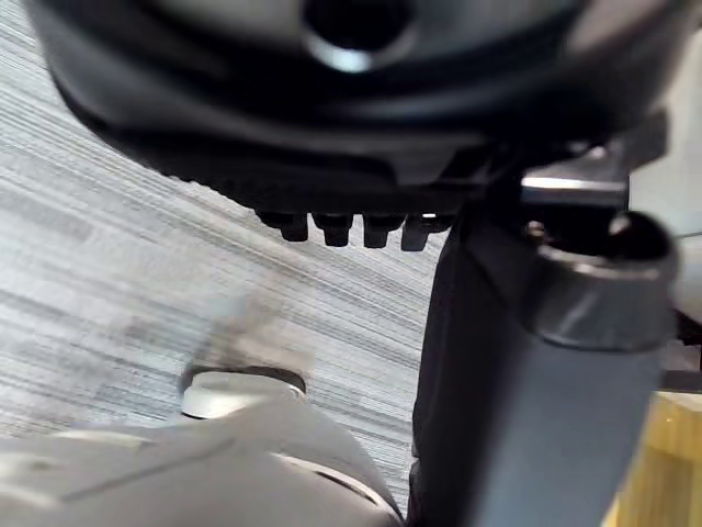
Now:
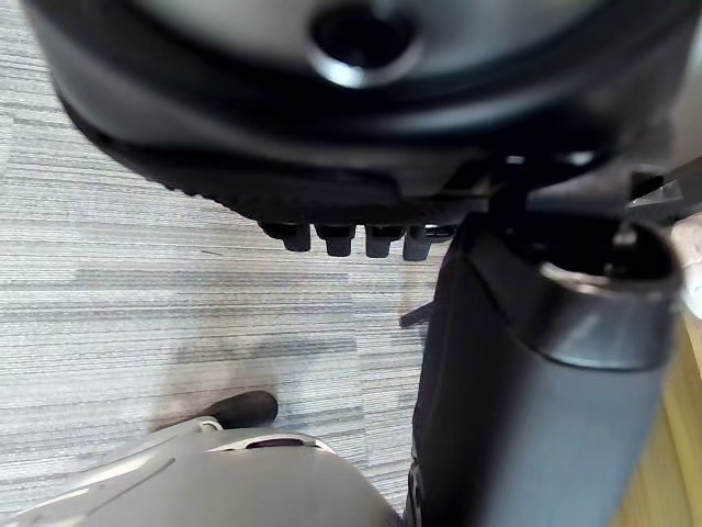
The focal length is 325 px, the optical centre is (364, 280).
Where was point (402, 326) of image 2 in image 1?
hidden
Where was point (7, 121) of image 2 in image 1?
hidden
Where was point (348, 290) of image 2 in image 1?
hidden
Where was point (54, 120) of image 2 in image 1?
hidden
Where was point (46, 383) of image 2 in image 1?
[207, 285]
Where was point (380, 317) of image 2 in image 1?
hidden
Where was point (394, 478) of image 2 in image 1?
hidden
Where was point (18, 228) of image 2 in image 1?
hidden
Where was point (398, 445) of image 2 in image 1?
hidden
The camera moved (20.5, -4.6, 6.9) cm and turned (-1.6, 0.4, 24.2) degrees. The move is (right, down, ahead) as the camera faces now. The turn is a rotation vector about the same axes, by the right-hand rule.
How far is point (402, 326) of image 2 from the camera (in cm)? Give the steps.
Same point in image 1: hidden, so can't triangulate
Depth by eye ≈ 63.3 cm
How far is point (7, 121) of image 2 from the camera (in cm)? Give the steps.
Same point in image 1: hidden, so can't triangulate
Depth by eye ≈ 48.5 cm
